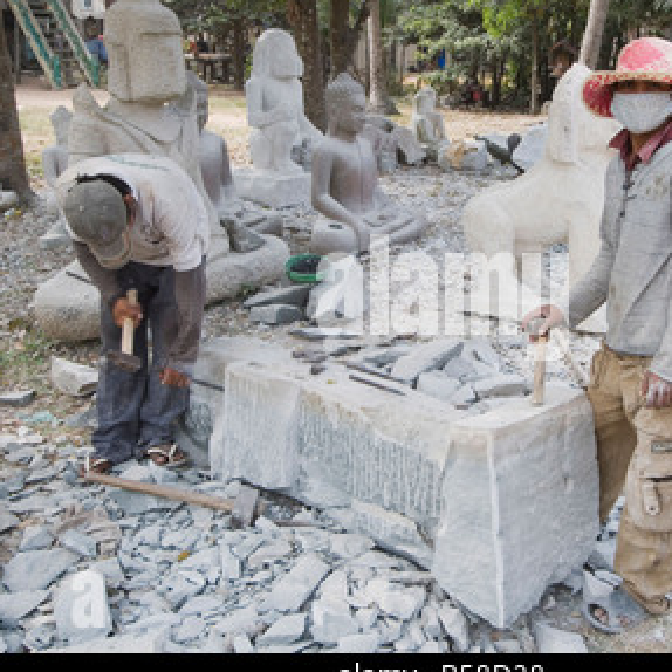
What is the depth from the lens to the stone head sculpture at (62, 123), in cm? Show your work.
Edge pixels: (64, 105), (56, 144)
Real size across the line of sight ≈ 37.9 cm
Apparent size = sqrt((64 - 56)^2 + (144 - 105)^2) = 40 px
Focal length ≈ 780 px
Depth = focal length * real size / apparent size = 780 * 37.9 / 40 = 739.0 cm
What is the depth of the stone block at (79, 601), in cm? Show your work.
Edge pixels: (82, 570), (82, 642)
Real size across the line of sight ≈ 22.7 cm
Apparent size = 642 - 570 = 72 px
Depth = focal length * real size / apparent size = 780 * 22.7 / 72 = 245.9 cm
